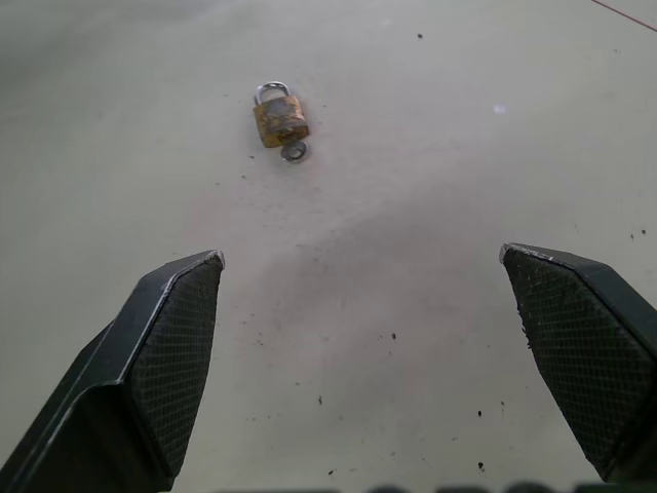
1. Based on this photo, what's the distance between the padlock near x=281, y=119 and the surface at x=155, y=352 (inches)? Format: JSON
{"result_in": 6.3}
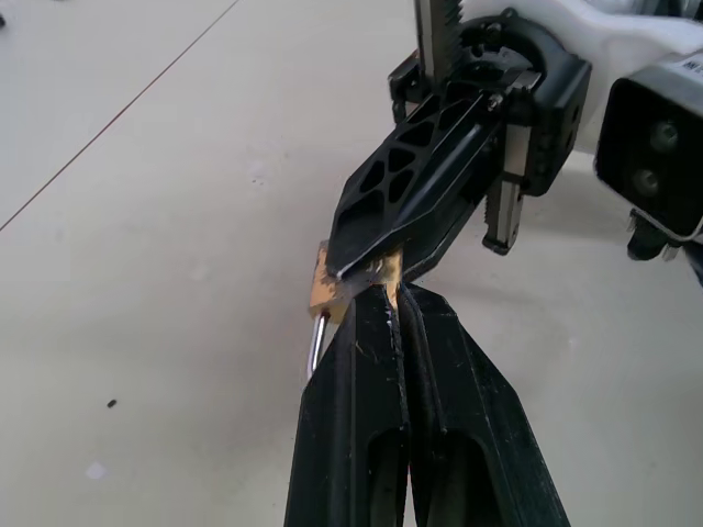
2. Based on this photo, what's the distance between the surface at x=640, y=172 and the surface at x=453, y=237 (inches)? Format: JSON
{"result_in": 2.2}
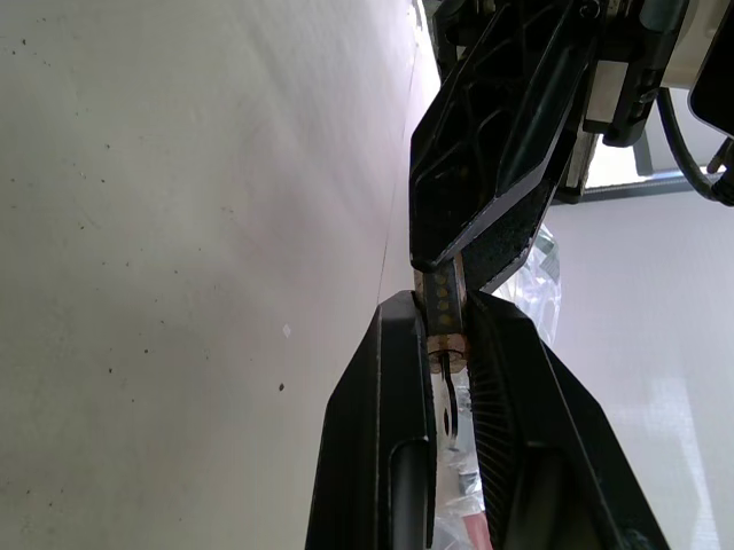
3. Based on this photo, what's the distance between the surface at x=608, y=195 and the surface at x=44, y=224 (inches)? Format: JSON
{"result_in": 32.5}
